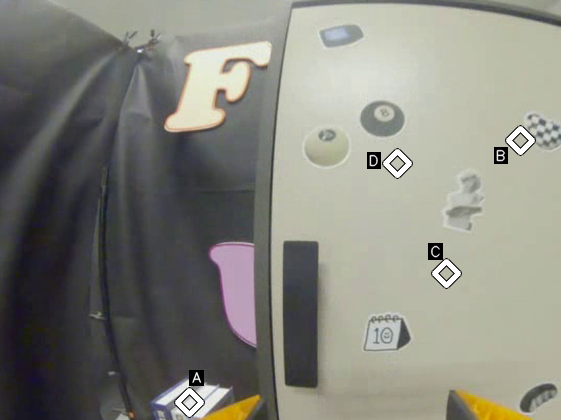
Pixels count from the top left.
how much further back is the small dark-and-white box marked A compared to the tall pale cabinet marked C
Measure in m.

Around 0.27 m

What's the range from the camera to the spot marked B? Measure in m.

Around 0.27 m

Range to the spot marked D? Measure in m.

Around 0.30 m

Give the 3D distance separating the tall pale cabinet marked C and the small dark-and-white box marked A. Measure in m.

Around 0.55 m

